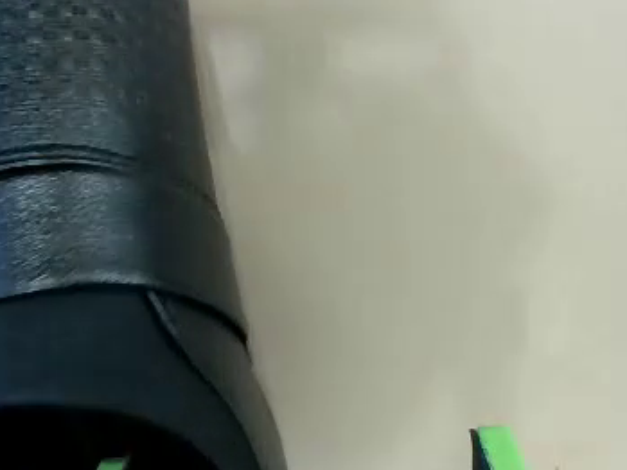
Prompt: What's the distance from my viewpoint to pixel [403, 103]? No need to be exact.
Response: 186 mm

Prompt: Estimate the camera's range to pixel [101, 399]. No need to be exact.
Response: 96 mm

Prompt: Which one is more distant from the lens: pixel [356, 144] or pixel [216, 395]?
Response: pixel [356, 144]

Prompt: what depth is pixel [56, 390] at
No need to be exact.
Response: 95 mm

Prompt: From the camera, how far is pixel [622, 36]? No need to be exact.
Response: 184 mm

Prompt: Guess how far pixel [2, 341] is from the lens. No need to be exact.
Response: 98 mm

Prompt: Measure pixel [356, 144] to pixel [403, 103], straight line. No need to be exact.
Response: 18 mm

